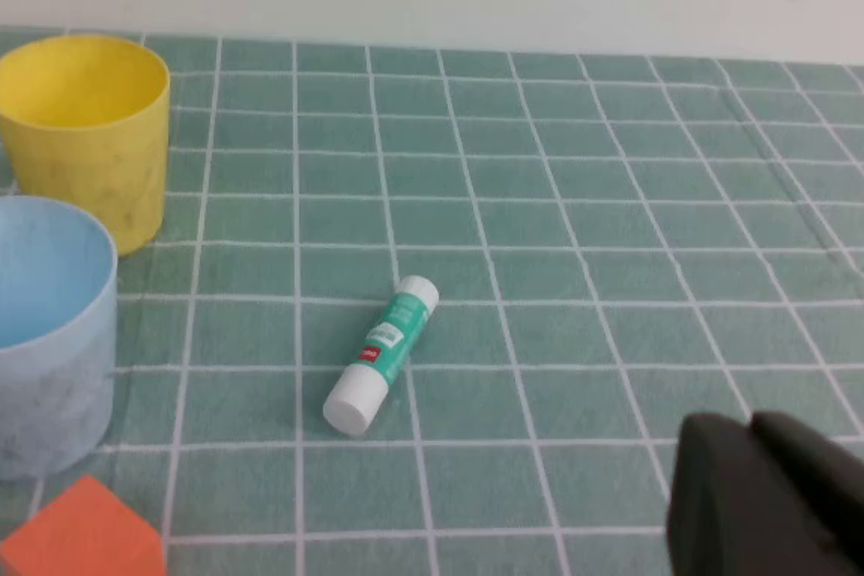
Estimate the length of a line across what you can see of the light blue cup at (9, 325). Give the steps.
True size ≈ 11.3 cm
Edge pixels: (9, 197), (9, 478)
Apparent size = 478 - 197 = 281 px
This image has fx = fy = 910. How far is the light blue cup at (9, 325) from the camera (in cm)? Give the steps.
Distance = focal length * true size / apparent size = 910 * 11.3 / 281 = 36.6 cm
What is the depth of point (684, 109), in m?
0.619
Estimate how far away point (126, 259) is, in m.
0.460
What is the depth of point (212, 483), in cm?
37.0
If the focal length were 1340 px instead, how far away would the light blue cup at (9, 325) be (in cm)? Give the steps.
Distance = focal length * true size / apparent size = 1340 * 11.3 / 281 = 53.9 cm
